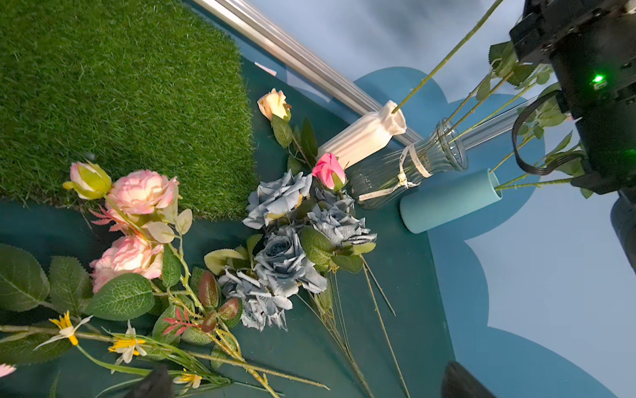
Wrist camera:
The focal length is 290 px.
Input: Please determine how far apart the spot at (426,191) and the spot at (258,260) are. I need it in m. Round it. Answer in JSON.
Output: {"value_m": 0.49}
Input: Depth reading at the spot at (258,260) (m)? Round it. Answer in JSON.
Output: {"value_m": 0.34}
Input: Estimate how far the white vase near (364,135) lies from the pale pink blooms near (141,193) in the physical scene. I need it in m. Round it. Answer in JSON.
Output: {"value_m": 0.32}
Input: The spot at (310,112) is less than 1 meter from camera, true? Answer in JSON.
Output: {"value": true}
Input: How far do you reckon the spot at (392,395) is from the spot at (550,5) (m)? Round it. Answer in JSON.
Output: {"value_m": 0.54}
